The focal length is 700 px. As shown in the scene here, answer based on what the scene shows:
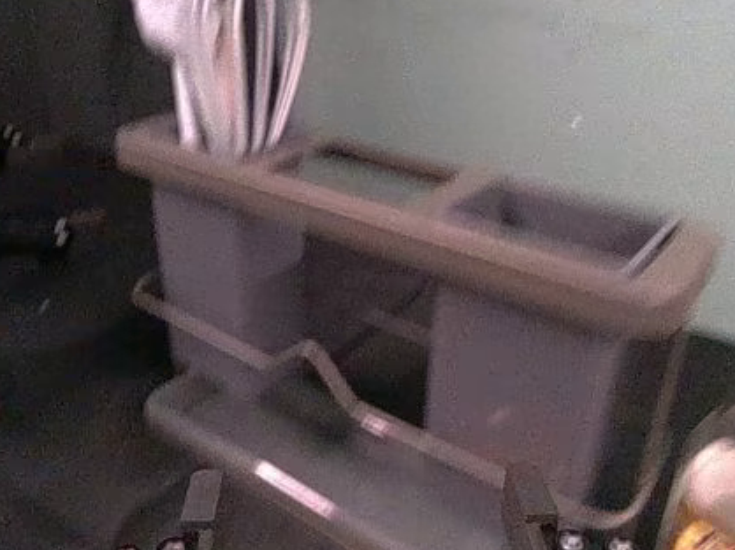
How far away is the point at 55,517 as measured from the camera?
314 mm

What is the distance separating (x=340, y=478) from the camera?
0.329 m

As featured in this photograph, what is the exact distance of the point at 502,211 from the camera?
25.7cm

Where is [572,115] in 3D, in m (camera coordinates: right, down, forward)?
(0.223, -0.175, 0.764)

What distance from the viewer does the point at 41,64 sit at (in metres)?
0.780

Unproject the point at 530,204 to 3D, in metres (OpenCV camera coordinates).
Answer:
(0.058, -0.025, 0.251)

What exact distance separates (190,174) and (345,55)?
65.4 centimetres

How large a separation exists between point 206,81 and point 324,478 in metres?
0.188

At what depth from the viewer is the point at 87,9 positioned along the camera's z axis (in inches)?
30.90

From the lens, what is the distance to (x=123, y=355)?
0.425 meters

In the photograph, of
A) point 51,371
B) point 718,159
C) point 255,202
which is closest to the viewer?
point 255,202

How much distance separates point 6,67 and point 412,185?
68.1 cm

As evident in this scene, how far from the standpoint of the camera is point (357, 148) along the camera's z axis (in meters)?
0.289

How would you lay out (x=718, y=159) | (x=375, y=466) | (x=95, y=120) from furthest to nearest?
(x=95, y=120) > (x=718, y=159) > (x=375, y=466)

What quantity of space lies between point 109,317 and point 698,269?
1.234 feet

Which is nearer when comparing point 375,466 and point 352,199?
point 352,199

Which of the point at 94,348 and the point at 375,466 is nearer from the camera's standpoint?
the point at 375,466

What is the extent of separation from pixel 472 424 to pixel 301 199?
0.100 meters

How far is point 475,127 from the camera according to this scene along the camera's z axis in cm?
83.0

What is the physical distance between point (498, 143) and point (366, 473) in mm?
571

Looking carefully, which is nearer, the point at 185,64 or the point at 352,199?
the point at 352,199

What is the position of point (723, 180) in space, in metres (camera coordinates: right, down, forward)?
(0.356, -0.096, 0.714)

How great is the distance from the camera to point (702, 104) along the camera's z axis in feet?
2.275
